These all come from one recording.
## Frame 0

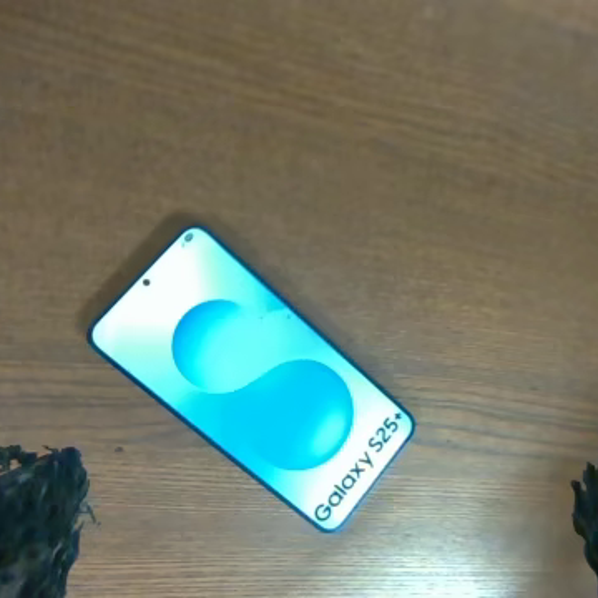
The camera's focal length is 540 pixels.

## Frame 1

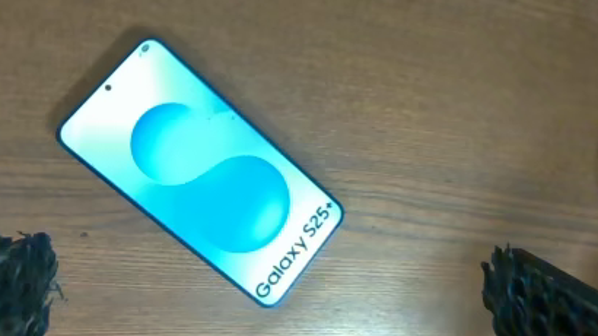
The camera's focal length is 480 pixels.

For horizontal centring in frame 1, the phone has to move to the right.
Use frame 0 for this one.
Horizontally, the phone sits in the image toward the left.
